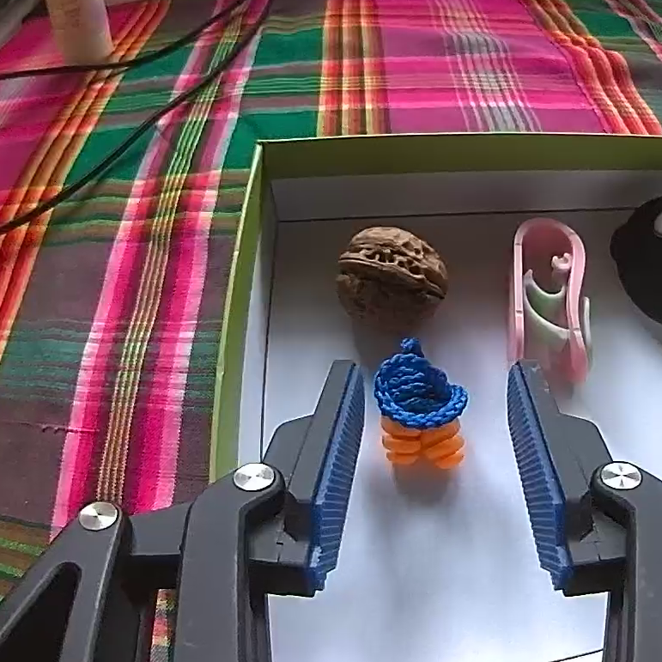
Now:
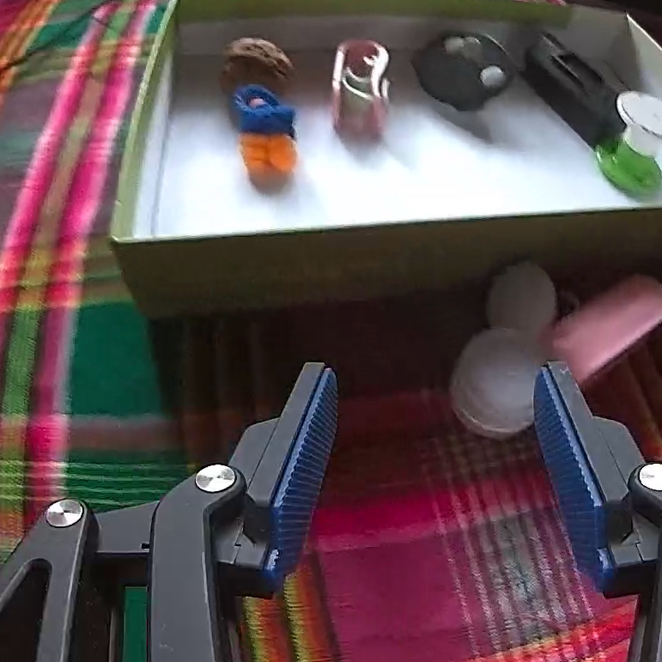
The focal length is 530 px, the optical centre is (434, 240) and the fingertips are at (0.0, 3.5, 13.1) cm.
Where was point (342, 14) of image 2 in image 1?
[508, 167]
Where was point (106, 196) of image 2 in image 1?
[183, 473]
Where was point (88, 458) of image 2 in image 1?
out of view
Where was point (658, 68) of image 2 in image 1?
out of view
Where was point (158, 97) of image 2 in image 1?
[249, 312]
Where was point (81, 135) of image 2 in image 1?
[140, 353]
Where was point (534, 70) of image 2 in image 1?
out of view
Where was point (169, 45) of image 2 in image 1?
[259, 217]
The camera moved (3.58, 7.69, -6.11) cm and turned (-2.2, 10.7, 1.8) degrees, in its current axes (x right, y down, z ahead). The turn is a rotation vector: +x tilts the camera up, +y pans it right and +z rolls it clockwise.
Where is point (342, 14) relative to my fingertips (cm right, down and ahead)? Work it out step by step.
Same point in image 1: (508, 167)
Lens distortion: too large to triangulate
Estimated depth ≈ 23.2 cm
Right of the camera ≈ -4.4 cm
Down from the camera ≈ -10.7 cm
Offset = (right, down, depth) − fingertips = (-4.4, -10.7, 23.2) − (0.0, 3.5, 13.1) = (-4.4, -14.2, 10.1) cm
Would closing now pinch that exact spot? no
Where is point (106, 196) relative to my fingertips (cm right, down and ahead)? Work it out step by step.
Same point in image 1: (183, 473)
Lens distortion: too large to triangulate
Estimated depth ≈ 16.8 cm
Right of the camera ≈ -12.1 cm
Down from the camera ≈ -1.6 cm
Offset = (right, down, depth) − fingertips = (-12.1, -1.6, 16.8) − (0.0, 3.5, 13.1) = (-12.1, -5.1, 3.7) cm
Would closing now pinch that exact spot? no
